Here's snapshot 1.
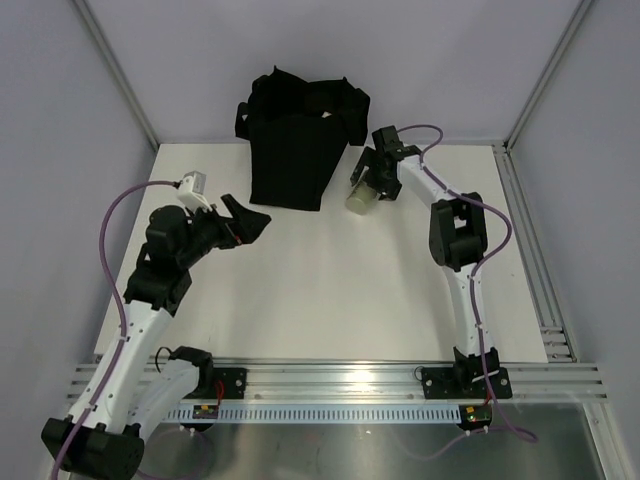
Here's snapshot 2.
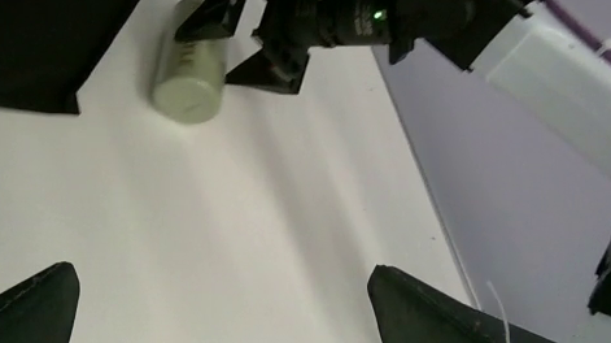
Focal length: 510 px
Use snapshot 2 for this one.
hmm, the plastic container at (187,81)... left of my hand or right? left
